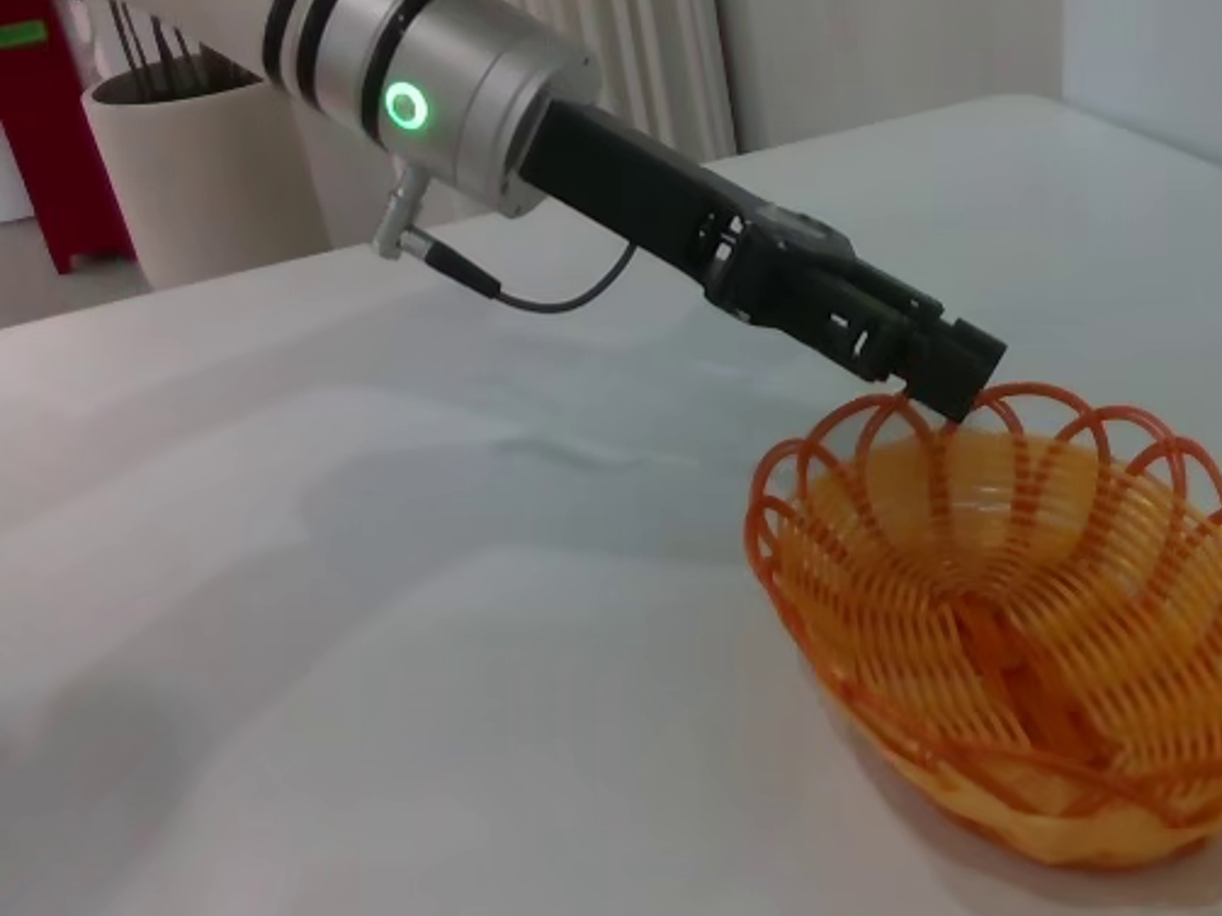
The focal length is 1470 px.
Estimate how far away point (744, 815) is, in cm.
36.4
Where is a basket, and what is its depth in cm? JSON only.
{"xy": [1045, 628], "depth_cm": 40.7}
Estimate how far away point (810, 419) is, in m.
0.546
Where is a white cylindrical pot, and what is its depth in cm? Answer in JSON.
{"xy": [207, 173], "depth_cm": 195.6}
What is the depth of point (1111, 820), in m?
0.306
